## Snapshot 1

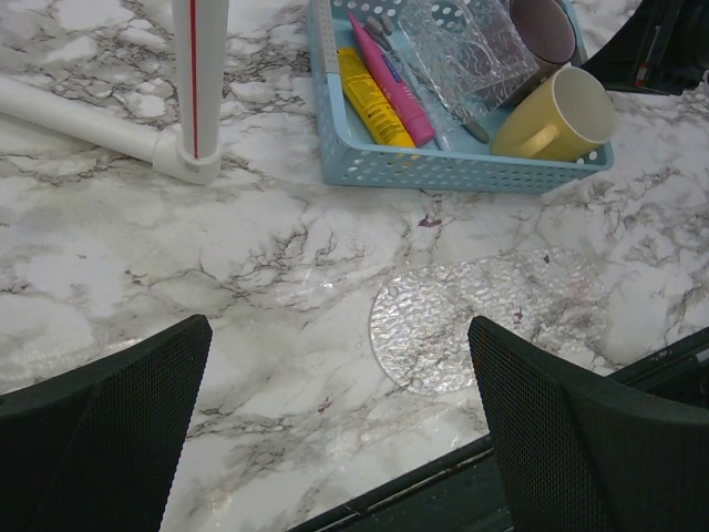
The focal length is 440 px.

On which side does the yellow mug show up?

right

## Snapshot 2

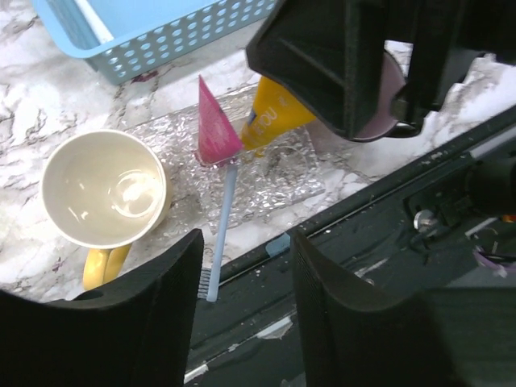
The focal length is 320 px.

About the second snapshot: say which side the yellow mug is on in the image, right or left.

left

